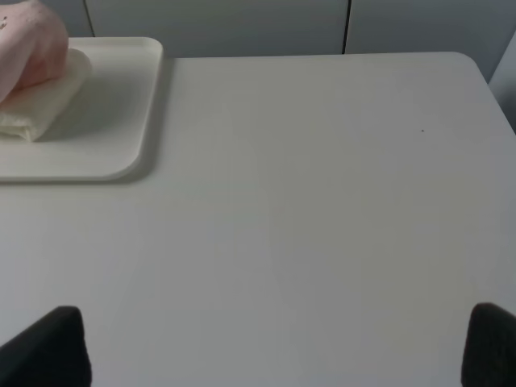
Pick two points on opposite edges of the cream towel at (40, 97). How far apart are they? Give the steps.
Physical size ≈ 12.7 cm
Edges: (6, 135), (83, 52)
Size in pixels = √((83 - 6)² + (135 - 52)²) = 113 px
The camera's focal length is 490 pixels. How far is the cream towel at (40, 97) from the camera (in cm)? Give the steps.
Depth = focal length · physical size / size in pixels = 490 · 12.7 / 113 = 55.1 cm
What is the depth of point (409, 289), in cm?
41.5
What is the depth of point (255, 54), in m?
0.747
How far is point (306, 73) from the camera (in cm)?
61.0
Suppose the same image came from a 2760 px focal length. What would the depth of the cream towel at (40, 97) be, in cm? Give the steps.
Depth = focal length · physical size / size in pixels = 2760 · 12.7 / 113 = 310.2 cm
